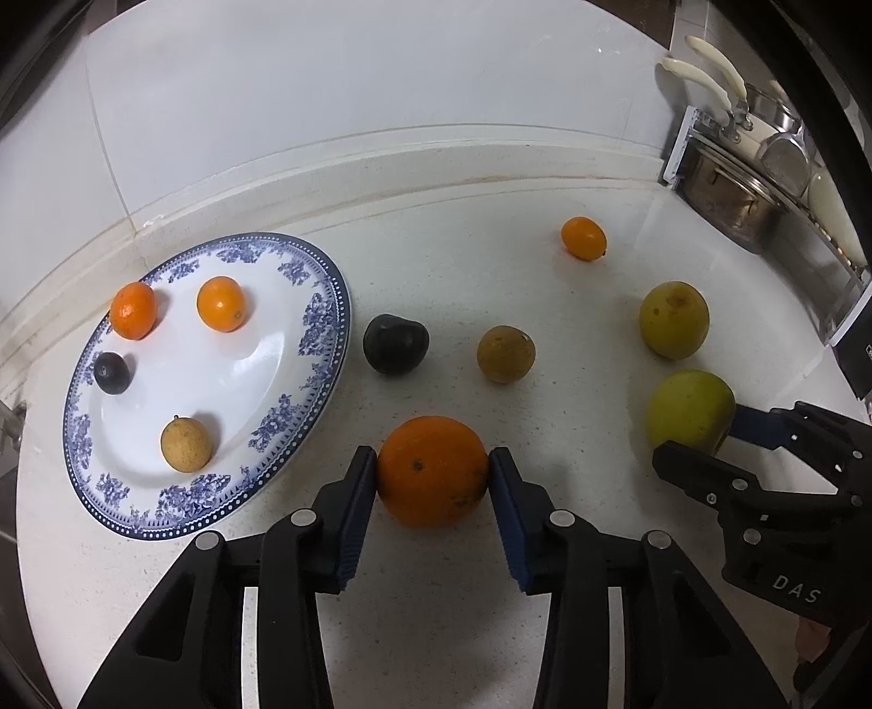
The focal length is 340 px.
### If x runs from the photo's left edge rightward, is the dark plum's x minus the yellow-green fruit seen at column 674, row 319's x positive?
No

### Pushing the dark plum away from the yellow-green fruit seen at column 674, row 319: left or right, camera view?
Left

### In the OpenGL convention, where the camera looks down the negative z axis, which object has the more negative z value, the yellow-green fruit seen at column 674, row 319 or the big orange seen at column 431, row 491?
The yellow-green fruit

### For an observer way out past the yellow-green fruit seen at column 674, row 319 and the big orange seen at column 431, row 491, facing the camera, which would be the foreground object, the yellow-green fruit seen at column 674, row 319 or the big orange seen at column 431, row 491?
The yellow-green fruit

